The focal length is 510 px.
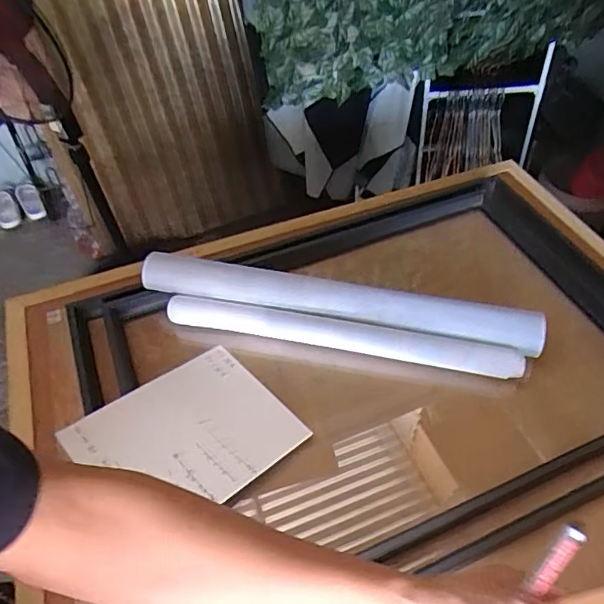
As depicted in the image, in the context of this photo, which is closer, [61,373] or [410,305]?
[410,305]

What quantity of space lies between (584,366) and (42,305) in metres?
1.908

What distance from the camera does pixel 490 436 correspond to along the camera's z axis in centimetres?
240.3

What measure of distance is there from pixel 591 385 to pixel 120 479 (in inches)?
82.68

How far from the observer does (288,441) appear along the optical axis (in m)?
0.636

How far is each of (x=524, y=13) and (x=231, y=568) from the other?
1.523 m

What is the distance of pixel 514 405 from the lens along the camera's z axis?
7.364ft

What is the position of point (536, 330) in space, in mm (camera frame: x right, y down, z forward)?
(318, 40, 664)

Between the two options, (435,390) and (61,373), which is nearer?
(61,373)

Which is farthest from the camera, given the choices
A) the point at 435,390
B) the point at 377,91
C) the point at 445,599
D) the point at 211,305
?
the point at 435,390

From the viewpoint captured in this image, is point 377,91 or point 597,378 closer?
point 377,91

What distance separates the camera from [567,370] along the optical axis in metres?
1.990

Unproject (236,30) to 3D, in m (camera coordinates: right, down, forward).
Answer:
(-0.234, -0.997, 2.064)

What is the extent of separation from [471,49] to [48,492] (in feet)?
4.626

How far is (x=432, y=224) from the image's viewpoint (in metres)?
0.918

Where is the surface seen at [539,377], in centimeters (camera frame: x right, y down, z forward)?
(100.8, 32.3, 204.9)

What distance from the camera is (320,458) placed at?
257.6 cm

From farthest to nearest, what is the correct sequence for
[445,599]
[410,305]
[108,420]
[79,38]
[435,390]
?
[435,390] > [79,38] > [410,305] > [108,420] > [445,599]

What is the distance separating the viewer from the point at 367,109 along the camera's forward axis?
1.510 m

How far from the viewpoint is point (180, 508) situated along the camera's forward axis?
335 mm

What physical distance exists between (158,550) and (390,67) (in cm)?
127.4

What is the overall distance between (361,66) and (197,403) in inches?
38.53

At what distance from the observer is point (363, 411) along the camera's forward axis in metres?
2.475
